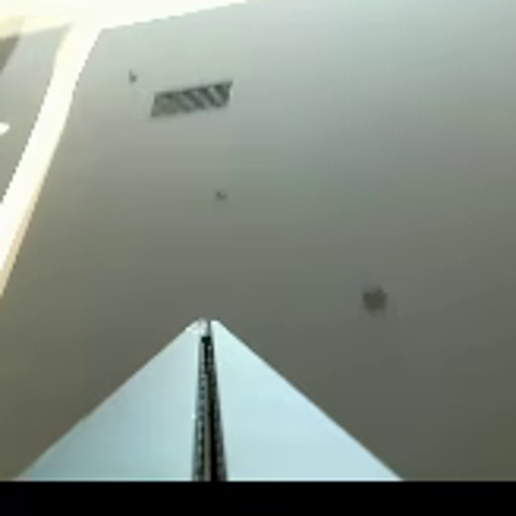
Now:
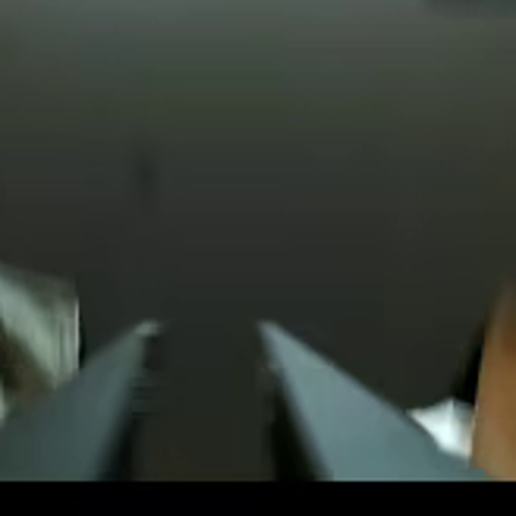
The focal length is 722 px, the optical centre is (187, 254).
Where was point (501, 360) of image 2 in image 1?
out of view
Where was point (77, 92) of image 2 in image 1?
[280, 259]
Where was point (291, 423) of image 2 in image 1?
on the gripper
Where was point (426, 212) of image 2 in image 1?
out of view
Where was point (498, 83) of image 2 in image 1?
out of view
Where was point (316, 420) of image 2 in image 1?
on the gripper
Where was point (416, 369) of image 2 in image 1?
out of view
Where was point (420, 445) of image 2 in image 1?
on the gripper
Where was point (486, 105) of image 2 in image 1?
out of view
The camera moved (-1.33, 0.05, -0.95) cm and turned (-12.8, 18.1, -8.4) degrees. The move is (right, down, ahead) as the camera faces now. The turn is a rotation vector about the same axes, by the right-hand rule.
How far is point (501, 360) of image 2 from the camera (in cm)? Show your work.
Same point in image 1: out of view, so can't triangulate
Depth by eye: about 47.6 cm
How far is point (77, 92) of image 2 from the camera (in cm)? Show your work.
Same point in image 1: (280, 259)
Lens distortion: small
With the camera's turn undone = (280, 259) rotated by (12.8, -18.1, 8.4) degrees = (60, 91)
Disparity in x = 60 - 77 = -17 px
Pixels from centre = 60 - 187 = -127 px
Depth = (focal length * move right - pixels from centre * move ahead) / disparity = (722 * (-1.33) - (-127) * (-0.95)) / (-17) = (-960.26 - 120.65) / (-17) = -1080.91 / (-17) = 63.6 cm
